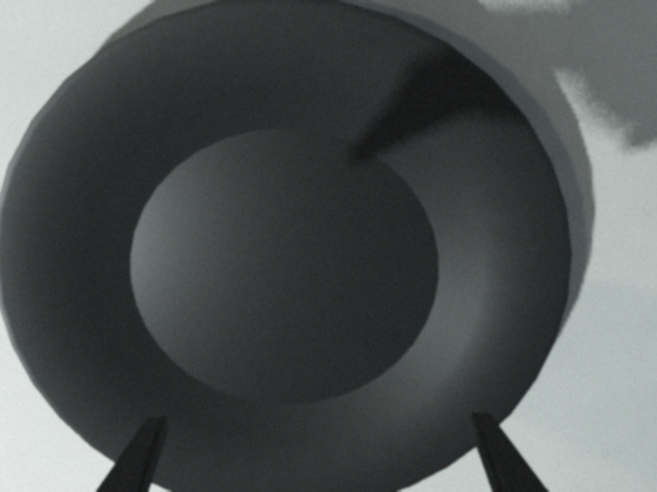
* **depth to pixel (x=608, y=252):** 29 cm
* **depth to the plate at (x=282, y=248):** 28 cm
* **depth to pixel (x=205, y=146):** 26 cm
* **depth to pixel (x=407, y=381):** 30 cm
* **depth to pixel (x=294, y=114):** 25 cm
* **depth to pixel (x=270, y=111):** 25 cm
